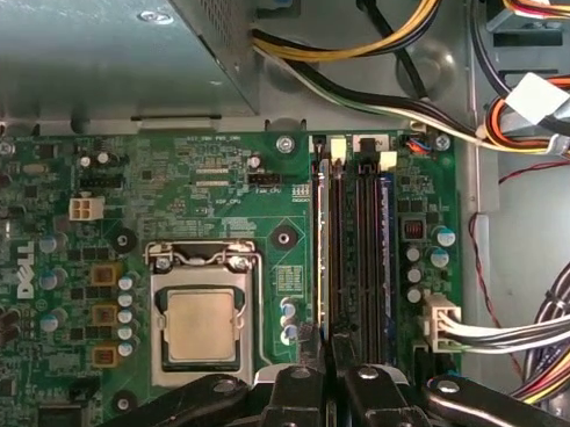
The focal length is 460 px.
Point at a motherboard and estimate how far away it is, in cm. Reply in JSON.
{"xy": [129, 267], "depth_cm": 21.4}
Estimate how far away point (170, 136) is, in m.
0.218
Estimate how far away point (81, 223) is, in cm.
21.5
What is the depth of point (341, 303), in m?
0.206
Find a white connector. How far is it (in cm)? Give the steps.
Position in the image: (85, 209)
Edges: (69, 209), (103, 209)
Size in pixels = 103 - 69 = 34 px
Actual size ≈ 1.5 cm
Depth = focal length * actual size / size in pixels = 460 * 1.5 / 34 = 20.3 cm
